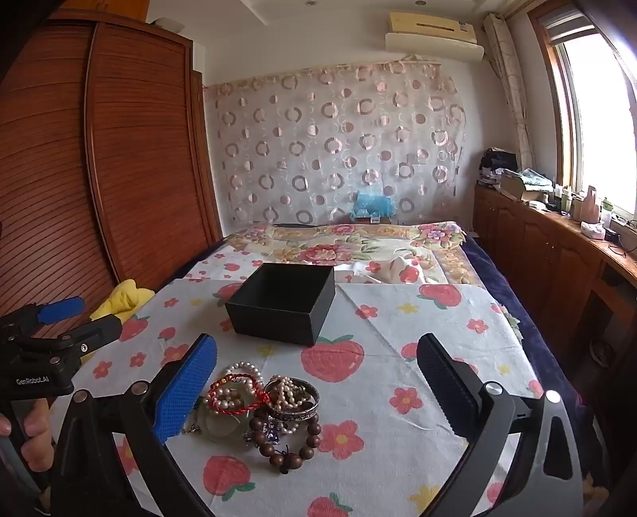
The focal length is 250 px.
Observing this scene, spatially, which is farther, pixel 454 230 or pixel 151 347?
pixel 454 230

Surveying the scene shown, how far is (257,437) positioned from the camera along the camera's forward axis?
0.180 metres

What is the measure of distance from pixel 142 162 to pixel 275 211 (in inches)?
58.93

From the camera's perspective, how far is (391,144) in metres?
1.821

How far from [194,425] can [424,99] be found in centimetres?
232.6

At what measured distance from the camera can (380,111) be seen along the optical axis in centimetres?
170.0

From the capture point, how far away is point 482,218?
1751 millimetres

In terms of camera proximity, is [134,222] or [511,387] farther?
[134,222]

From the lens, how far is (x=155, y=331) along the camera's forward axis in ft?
1.157

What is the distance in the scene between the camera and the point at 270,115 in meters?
1.846

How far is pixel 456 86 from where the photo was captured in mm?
1428

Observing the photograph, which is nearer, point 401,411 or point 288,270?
point 401,411

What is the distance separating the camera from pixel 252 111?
1842 millimetres

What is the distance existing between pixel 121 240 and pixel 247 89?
1.825 meters

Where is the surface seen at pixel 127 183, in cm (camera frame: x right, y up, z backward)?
(-79.7, 35.8, -75.1)

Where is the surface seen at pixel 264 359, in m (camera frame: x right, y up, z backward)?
(-0.068, -0.118, -0.297)

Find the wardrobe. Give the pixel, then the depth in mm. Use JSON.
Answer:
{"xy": [119, 159], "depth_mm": 684}

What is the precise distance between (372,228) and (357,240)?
16.6 centimetres

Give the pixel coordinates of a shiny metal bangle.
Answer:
(292, 401)
